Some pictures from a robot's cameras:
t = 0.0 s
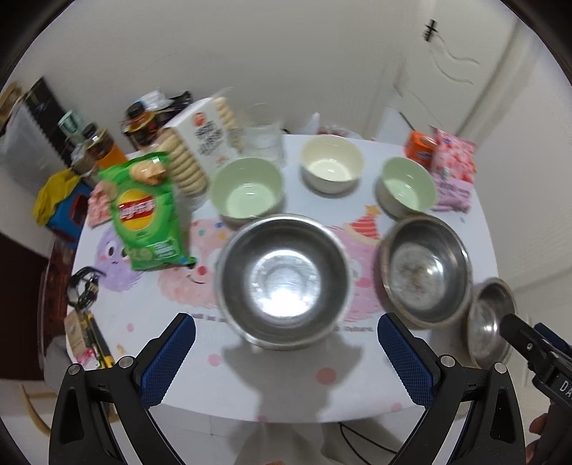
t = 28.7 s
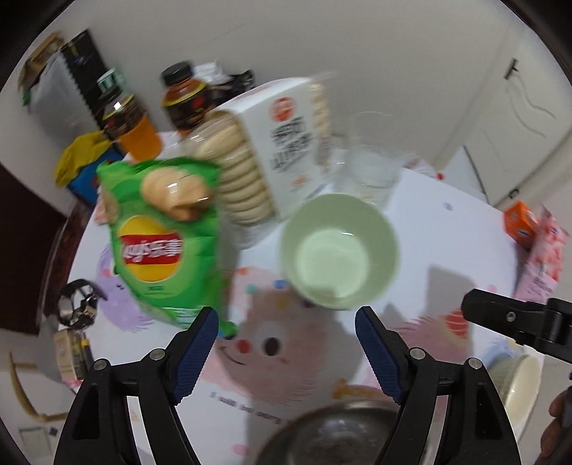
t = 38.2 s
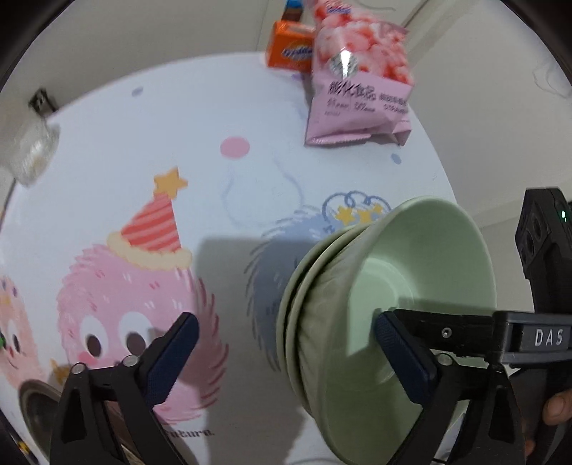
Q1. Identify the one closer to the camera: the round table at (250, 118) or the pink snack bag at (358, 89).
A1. The pink snack bag

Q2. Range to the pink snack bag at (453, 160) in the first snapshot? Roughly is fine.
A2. 32 cm

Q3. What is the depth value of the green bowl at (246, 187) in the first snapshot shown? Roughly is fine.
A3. 38 cm

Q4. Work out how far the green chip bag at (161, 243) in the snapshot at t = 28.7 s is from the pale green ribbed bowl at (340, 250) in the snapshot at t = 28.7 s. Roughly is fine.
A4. 20 cm

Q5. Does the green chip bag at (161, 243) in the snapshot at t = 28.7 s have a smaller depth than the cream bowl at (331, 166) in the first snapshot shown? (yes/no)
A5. Yes

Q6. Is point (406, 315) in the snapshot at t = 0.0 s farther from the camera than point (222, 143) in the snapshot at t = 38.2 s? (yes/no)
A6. Yes

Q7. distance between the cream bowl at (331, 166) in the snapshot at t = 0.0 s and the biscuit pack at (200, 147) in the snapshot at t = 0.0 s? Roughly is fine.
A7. 25 cm

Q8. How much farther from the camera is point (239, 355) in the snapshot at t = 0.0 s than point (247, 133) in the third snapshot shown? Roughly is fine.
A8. 13 cm

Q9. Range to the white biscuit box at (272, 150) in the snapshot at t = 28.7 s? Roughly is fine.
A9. 19 cm

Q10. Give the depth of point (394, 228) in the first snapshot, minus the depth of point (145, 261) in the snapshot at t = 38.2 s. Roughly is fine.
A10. 18 cm

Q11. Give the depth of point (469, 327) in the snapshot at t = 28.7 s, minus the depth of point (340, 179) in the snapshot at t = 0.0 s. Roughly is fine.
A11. -18 cm

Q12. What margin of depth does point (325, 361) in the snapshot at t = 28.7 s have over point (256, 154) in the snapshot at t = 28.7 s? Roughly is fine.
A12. 5 cm

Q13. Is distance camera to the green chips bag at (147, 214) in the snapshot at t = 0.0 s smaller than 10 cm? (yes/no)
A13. No

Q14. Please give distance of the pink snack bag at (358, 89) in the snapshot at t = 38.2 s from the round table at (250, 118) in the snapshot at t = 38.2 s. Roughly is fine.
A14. 10 cm

